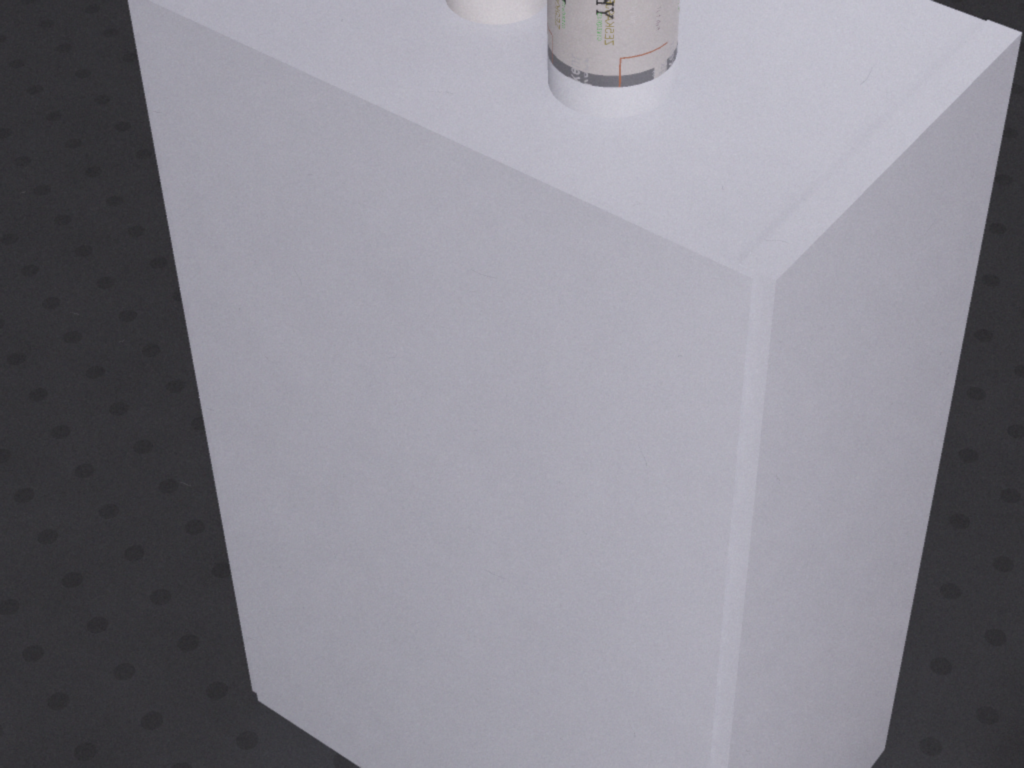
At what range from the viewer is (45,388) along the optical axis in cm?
143.8

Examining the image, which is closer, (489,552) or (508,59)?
(508,59)

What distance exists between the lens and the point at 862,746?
1.154 metres

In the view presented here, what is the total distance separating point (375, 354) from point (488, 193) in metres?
0.147

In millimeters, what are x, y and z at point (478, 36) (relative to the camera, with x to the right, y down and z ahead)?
(-14, -147, 848)

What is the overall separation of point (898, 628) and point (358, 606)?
298 millimetres

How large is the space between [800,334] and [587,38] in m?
0.142

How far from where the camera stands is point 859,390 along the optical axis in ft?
2.848

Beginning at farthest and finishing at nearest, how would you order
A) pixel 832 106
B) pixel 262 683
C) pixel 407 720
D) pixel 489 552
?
pixel 262 683, pixel 407 720, pixel 489 552, pixel 832 106

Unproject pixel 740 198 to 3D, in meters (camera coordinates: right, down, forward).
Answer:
(0.088, -0.071, 0.768)

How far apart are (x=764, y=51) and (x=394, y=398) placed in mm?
239

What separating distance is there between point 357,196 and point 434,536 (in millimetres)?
203

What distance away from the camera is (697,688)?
91.9cm

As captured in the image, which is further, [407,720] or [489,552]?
[407,720]

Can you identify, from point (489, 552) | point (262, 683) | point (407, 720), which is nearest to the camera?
point (489, 552)

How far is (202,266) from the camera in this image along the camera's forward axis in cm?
97.5

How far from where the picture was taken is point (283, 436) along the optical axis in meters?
1.023

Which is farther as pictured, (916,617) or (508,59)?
(916,617)

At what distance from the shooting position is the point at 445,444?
3.056 ft

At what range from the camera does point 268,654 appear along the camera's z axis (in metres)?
1.189

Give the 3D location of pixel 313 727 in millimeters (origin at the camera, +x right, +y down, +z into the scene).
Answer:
(-120, 208, 1210)

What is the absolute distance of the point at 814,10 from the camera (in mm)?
857

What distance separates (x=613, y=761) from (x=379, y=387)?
0.230m
